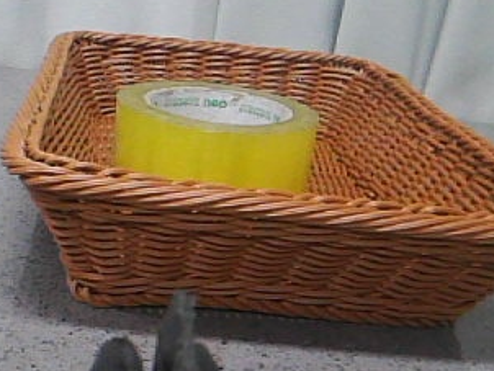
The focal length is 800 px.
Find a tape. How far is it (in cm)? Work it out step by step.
Location: (205, 131)
Edge pixels: (117, 121), (313, 146)
Apparent size = √((313 − 117)² + (146 − 121)²) = 198 px
Real size ≈ 10.3 cm
Depth = focal length × real size ÷ apparent size = 800 × 10.3 ÷ 198 = 41.6 cm
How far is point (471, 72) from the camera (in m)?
0.783
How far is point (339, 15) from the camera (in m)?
0.758
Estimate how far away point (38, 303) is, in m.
0.338
